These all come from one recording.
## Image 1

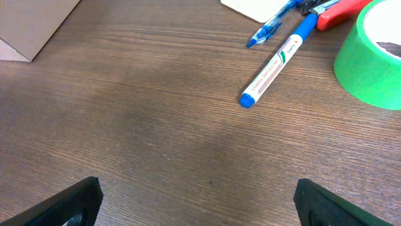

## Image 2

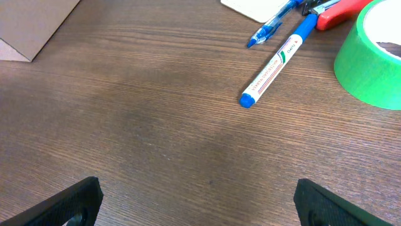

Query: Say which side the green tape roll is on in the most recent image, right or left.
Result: Right
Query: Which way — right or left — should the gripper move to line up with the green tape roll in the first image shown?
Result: Right
